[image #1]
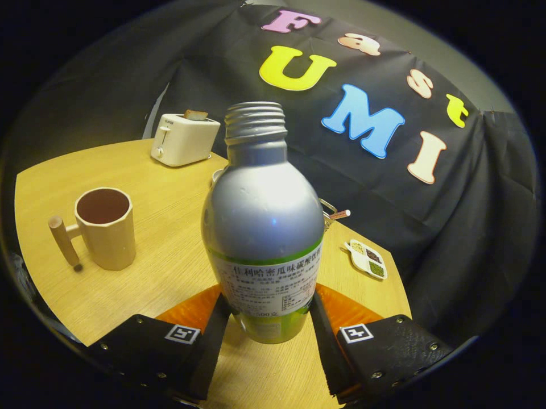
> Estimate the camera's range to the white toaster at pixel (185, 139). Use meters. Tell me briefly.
The camera is 0.467 m from the white toaster at pixel (185, 139).
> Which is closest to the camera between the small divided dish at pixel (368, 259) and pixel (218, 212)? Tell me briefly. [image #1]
Pixel (218, 212), it seems.
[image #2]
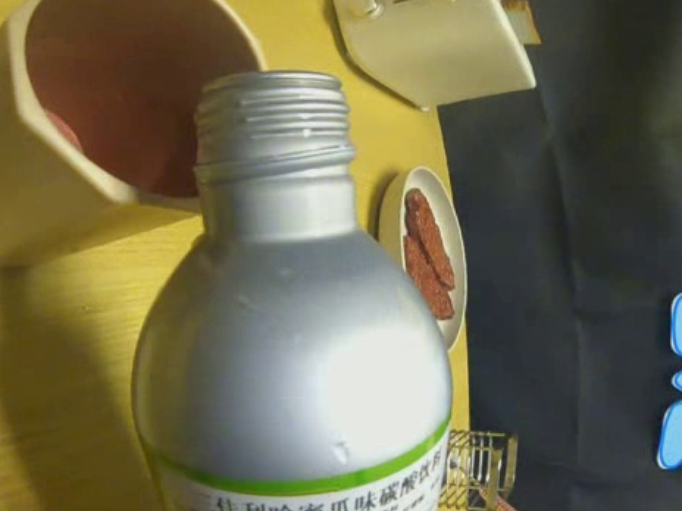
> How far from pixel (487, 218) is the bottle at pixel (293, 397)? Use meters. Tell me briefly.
They're about 0.685 m apart.
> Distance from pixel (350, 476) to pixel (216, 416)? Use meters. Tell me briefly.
roughly 0.025 m
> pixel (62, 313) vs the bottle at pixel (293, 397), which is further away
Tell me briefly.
Pixel (62, 313), it's more distant.
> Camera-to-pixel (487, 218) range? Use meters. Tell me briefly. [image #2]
0.708 m from the camera.
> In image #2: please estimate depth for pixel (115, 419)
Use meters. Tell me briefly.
0.198 m.
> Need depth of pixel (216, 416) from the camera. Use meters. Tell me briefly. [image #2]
Roughly 0.068 m.
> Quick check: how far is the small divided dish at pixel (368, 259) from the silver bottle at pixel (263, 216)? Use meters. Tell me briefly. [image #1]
0.505 m
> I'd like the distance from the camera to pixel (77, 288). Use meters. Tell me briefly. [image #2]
Approximately 0.199 m.
